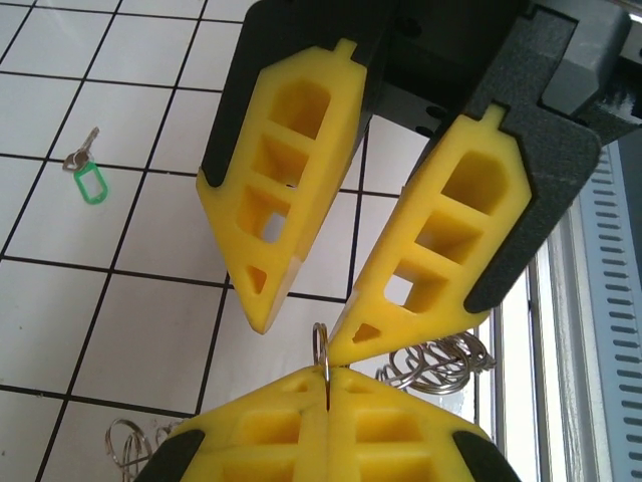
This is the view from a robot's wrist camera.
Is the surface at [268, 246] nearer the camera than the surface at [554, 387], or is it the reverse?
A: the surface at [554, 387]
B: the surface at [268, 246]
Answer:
B
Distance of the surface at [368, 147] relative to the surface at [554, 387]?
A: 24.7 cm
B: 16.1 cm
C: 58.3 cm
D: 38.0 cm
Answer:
A
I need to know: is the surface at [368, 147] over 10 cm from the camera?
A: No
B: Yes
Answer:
B
